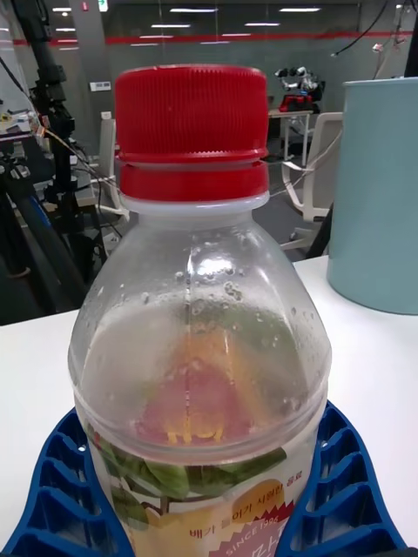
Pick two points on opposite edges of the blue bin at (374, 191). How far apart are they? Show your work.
Actual span ≈ 22.6 cm
Edge pixels: (372, 80), (372, 309)
Apparent span = 309 - 80 = 229 px
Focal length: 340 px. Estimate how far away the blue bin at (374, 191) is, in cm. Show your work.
Depth = focal length × actual span / apparent span = 340 × 22.6 / 229 = 33.6 cm
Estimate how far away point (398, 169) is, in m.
0.302
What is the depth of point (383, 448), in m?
0.232
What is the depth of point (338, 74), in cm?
680.8
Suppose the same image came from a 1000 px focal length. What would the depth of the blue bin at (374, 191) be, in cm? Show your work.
Depth = focal length × actual span / apparent span = 1000 × 22.6 / 229 = 98.7 cm
